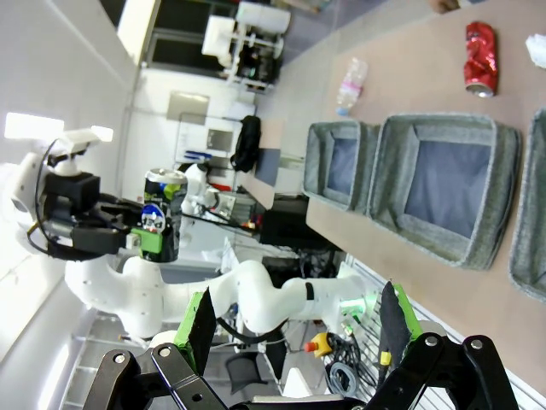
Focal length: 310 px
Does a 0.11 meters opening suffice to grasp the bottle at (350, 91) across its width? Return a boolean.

true

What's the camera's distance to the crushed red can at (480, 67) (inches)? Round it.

15

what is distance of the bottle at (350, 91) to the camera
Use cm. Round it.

82

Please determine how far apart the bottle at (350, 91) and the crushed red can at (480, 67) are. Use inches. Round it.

18

